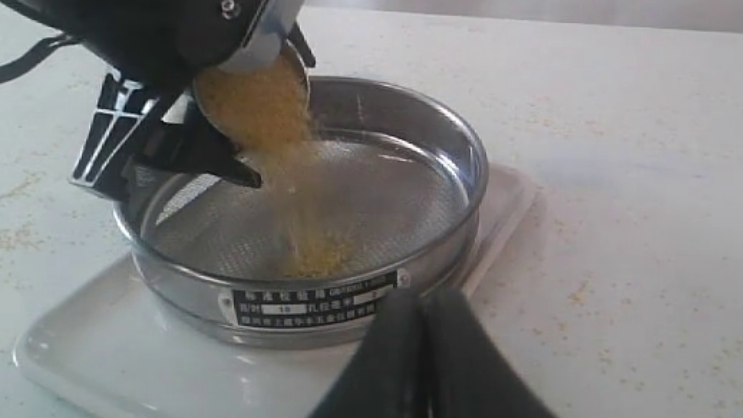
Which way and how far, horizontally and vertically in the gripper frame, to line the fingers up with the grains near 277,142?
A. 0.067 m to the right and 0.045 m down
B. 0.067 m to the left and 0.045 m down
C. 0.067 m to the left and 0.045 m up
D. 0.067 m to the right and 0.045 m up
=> B. 0.067 m to the left and 0.045 m down
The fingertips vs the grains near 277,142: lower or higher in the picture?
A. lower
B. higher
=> A. lower
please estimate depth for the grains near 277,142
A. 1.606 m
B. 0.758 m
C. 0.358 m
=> C. 0.358 m
